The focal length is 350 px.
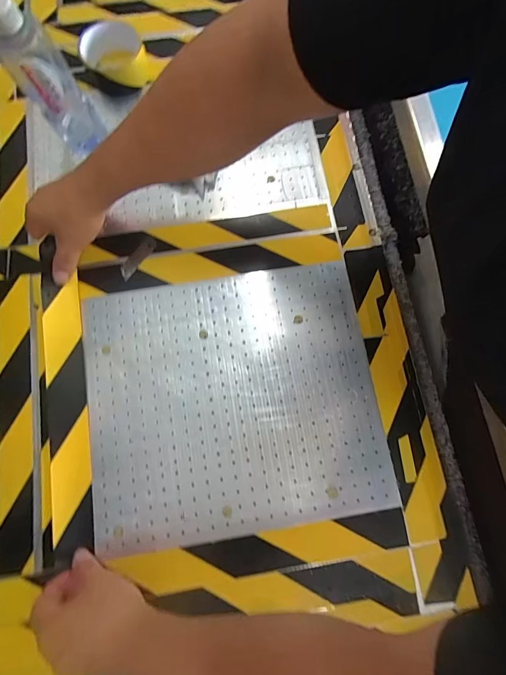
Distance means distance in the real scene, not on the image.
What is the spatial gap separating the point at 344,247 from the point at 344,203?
0.207ft

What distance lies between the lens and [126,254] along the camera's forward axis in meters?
0.438

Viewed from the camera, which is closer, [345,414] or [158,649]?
[158,649]

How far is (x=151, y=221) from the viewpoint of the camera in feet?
1.458

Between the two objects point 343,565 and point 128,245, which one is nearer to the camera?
point 343,565

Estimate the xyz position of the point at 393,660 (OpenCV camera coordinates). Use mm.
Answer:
(88, 200, 226)

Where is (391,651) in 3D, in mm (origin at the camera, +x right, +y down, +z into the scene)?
(89, 201, 233)

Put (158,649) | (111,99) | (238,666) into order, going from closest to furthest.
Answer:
(238,666) < (158,649) < (111,99)

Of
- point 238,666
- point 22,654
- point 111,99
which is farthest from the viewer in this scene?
point 111,99

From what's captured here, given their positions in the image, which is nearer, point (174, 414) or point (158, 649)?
point (158, 649)

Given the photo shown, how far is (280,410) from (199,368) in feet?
0.351

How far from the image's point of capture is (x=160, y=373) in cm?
41.3

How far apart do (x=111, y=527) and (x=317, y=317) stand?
325mm

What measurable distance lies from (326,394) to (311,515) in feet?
0.424

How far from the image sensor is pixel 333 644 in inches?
9.58

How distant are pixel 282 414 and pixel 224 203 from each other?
10.99 inches

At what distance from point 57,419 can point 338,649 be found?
0.341 metres

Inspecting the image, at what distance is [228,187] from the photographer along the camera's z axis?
44.9 cm

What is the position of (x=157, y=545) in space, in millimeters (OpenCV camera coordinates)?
(-101, 219, 380)

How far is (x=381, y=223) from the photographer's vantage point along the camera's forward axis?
462 millimetres

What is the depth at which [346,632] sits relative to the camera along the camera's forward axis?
0.254 m

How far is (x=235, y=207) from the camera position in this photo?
0.448 metres

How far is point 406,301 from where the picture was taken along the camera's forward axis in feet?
1.460
